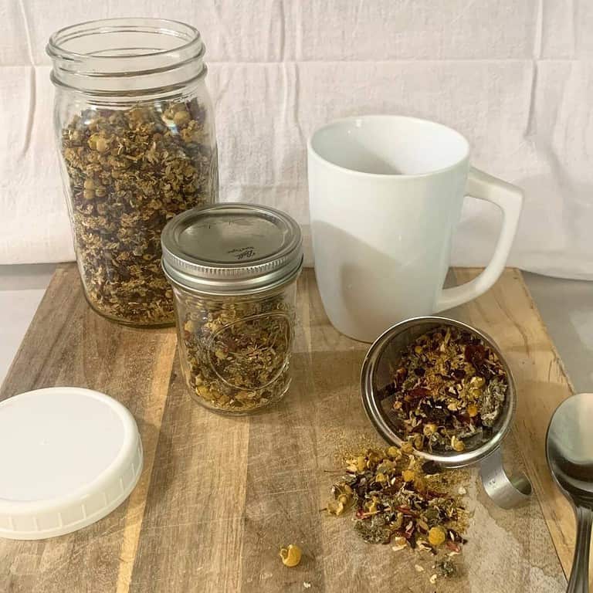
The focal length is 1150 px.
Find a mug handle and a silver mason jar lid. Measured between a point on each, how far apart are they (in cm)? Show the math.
Mug handle: at (504, 241), depth ≈ 66.1 cm
Silver mason jar lid: at (232, 249), depth ≈ 59.6 cm
Difference across the image ≈ 15.4 cm
Depth difference = 66.1 - 59.6 = 6.5 cm
Total distance = √(difference across the image² + depth difference²) = √(15.4² + 6.5²) = 16.7 cm
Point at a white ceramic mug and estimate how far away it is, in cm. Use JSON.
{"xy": [395, 218], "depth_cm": 62.1}
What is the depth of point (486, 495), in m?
0.57
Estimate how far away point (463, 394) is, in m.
0.61
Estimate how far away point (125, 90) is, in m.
0.62
